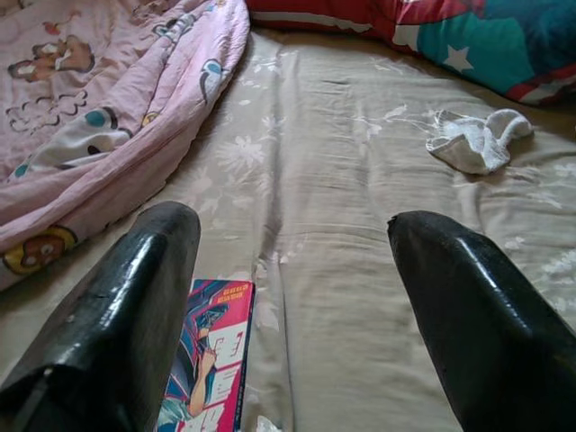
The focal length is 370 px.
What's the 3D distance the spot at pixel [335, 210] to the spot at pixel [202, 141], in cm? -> About 27.5 cm
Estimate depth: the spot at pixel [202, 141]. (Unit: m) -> About 0.642 m
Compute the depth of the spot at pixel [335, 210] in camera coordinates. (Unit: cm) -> About 53.9 cm
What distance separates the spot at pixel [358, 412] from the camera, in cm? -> About 35.0 cm
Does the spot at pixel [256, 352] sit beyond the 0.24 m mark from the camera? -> Yes
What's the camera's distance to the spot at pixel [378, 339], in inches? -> About 15.9 in
